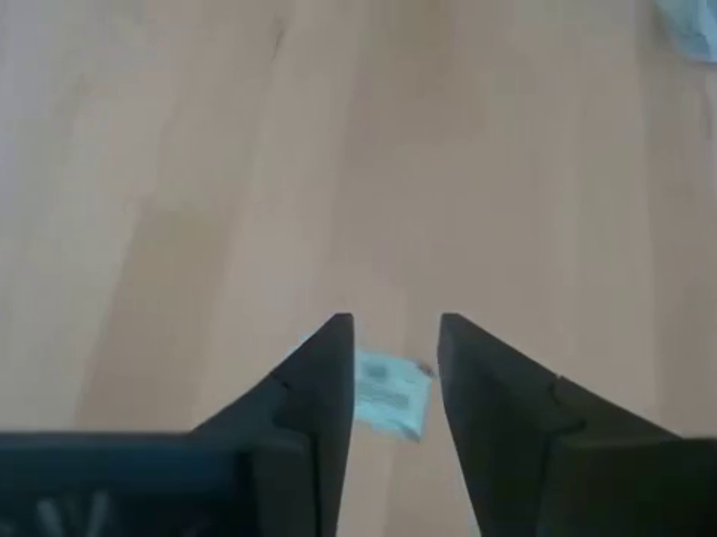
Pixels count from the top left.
The depth of point x=344, y=278 minus the depth of point x=459, y=402 comes out to 15.4 cm.
The depth of point x=531, y=42 minus the depth of point x=289, y=303 comes out to 9.0 cm.
The depth of point x=599, y=205 minus the depth of point x=365, y=333 comes out to 5.5 cm.
In camera coordinates, point x=702, y=409 has a depth of 26.3 cm.
The distance separating point x=459, y=402 and point x=702, y=409 is roughly 24.6 cm.
